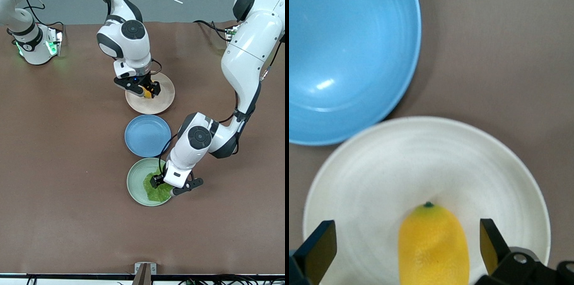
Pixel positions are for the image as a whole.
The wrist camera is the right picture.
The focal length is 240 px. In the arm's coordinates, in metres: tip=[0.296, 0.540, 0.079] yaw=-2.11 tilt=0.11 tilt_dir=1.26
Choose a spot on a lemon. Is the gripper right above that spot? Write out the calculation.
Lemon: at (432, 244)
Spot straight below the gripper: (419, 187)
Error right in the picture ≈ 0.016 m
Error up in the picture ≈ -0.019 m
Picture right, in the arm's axes = (cos(yaw), sin(yaw)) = (cos(-2.11), sin(-2.11)) = (-0.513, -0.858)
Picture up, in the arm's axes = (-sin(yaw), cos(yaw)) = (0.858, -0.513)
Move = error right × picture right + error up × picture up = 0.016 × (-0.513, -0.858) + (-0.019) × (0.858, -0.513) = (-0.025, -0.004) m
New position = tip + move = (0.296, 0.540) + (-0.025, -0.004) = (0.271, 0.536) m
Distance to move = √((-0.025)² + (-0.004)²) = 0.025 m
Lined up (within 0.02 m)? 0.025 ≥ 0.02, so no
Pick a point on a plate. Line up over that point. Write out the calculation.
Plate: at (378, 171)
Spot straight below the gripper: (419, 187)
Error right in the picture ≈ -0.038 m
Error up in the picture ≈ 0.015 m
Picture right, in the arm's axes = (cos(yaw), sin(yaw)) = (cos(-2.11), sin(-2.11)) = (-0.513, -0.858)
Picture up, in the arm's axes = (-sin(yaw), cos(yaw)) = (0.858, -0.513)
Move = error right × picture right + error up × picture up = -0.038 × (-0.513, -0.858) + 0.015 × (0.858, -0.513) = (0.032, 0.025) m
New position = tip + move = (0.296, 0.540) + (0.032, 0.025) = (0.328, 0.565) m
Distance to move = √(0.032² + 0.025²) = 0.041 m
Lined up before the move (within 0.02 m)? 0.041 ≥ 0.02, so no
